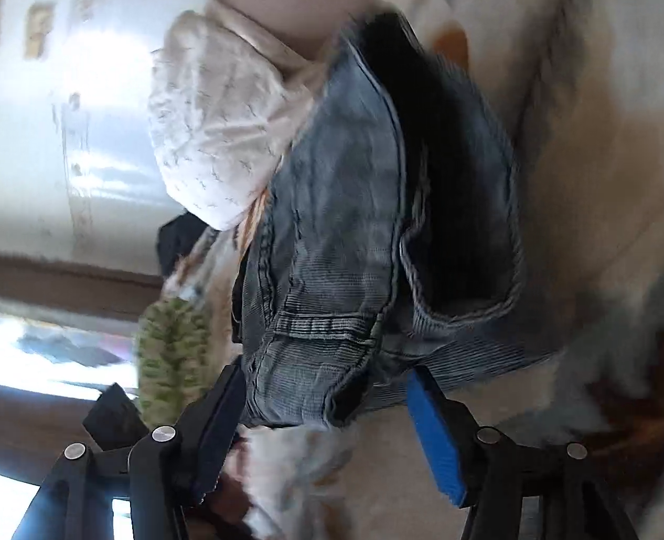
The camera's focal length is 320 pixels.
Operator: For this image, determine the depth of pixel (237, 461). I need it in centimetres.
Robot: 42.6cm
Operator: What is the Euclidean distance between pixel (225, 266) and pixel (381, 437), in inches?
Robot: 21.1in
